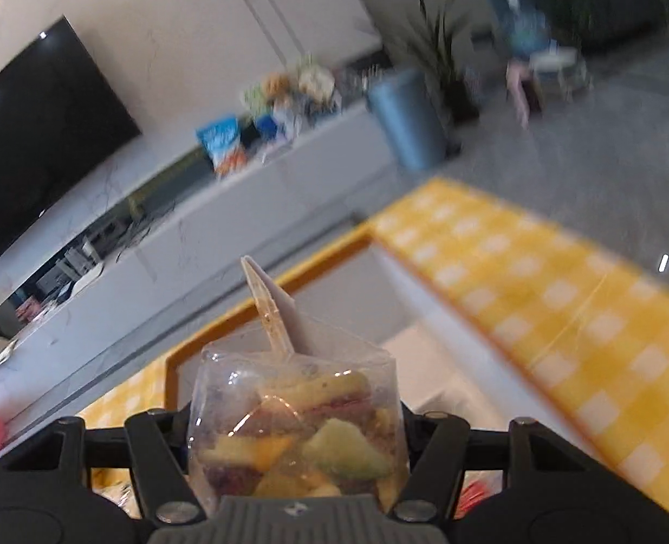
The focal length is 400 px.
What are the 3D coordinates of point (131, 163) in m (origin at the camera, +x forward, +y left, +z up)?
(1.619, 0.897, 0.501)

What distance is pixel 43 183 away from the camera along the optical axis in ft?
4.64

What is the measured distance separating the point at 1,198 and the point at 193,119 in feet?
3.18

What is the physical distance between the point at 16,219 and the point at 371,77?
68.30 inches

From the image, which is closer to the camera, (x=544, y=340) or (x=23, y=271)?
(x=544, y=340)

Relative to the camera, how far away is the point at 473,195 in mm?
539

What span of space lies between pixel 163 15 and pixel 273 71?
0.57 m

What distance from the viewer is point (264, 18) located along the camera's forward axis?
153.7 cm

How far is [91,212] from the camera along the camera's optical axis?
64.36 inches

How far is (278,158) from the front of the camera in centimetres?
158.8

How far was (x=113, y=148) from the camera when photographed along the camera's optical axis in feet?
4.86

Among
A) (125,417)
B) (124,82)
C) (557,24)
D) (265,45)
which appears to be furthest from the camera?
(557,24)

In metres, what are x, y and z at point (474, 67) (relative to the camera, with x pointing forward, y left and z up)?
(1.913, -0.777, 1.112)

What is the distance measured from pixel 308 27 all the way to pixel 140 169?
1004 mm

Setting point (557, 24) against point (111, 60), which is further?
point (557, 24)

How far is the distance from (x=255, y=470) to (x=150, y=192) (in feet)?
6.15

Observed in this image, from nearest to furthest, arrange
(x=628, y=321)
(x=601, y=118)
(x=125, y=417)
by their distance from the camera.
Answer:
1. (x=628, y=321)
2. (x=125, y=417)
3. (x=601, y=118)

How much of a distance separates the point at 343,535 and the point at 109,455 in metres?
0.06

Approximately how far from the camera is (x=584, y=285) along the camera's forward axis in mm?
333

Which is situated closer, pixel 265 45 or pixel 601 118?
pixel 601 118

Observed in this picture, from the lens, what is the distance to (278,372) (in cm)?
10.1

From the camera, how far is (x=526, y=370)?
0.603ft

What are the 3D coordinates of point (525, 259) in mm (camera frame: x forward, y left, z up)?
(397, -202, 15)
